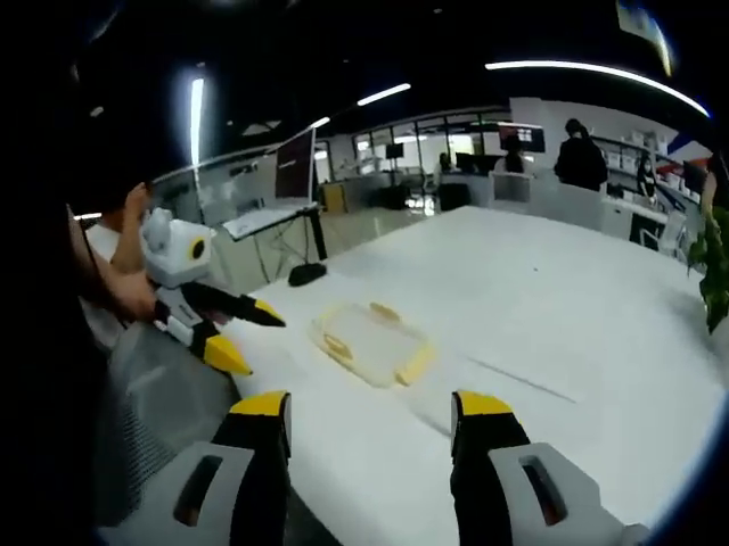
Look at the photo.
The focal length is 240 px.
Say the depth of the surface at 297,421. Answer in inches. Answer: 9.2 inches or so.
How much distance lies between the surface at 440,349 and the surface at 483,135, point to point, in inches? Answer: The distance is about 216.5 inches.
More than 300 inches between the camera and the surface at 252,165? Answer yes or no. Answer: No
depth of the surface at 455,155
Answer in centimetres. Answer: Somewhere near 439.1 centimetres.
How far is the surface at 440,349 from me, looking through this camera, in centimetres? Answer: It's roughly 31.3 centimetres from the lens.
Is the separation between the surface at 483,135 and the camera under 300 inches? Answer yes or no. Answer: Yes
